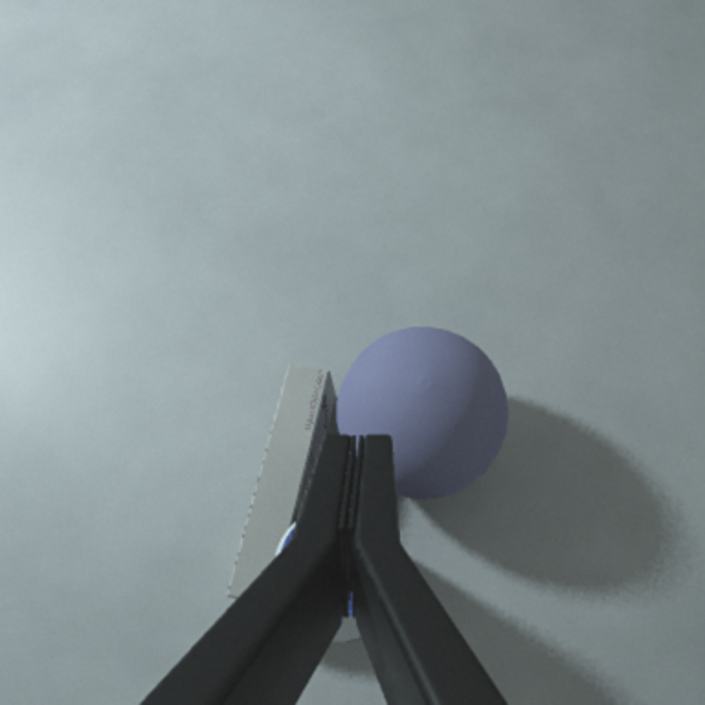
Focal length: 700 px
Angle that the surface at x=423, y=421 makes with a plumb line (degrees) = 67 deg
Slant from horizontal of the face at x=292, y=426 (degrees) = 0 deg
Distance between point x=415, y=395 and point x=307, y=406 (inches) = 2.1 inches
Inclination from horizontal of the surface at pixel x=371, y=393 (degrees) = 36 deg
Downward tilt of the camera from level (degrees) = 68 deg
